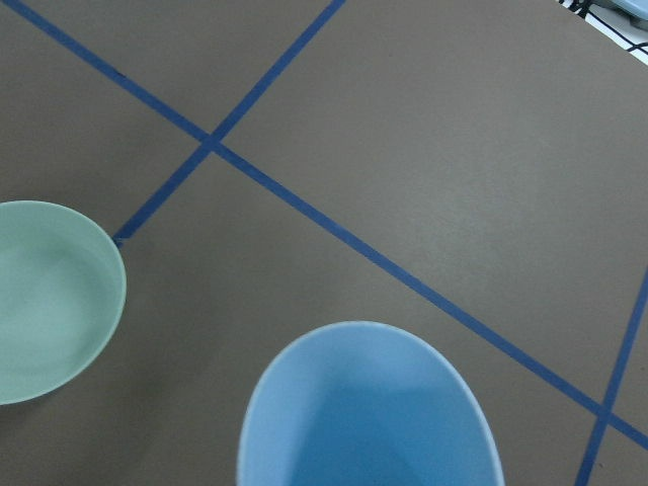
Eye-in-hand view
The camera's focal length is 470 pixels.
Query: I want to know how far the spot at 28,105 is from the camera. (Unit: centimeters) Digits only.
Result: 35.6
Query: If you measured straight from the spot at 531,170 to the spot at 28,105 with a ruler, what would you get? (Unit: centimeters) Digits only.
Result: 43.4
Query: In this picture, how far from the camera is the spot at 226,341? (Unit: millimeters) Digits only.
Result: 331
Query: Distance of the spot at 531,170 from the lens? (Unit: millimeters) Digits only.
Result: 445
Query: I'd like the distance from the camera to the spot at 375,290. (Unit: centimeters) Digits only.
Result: 36.9
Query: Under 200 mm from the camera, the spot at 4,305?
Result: No.
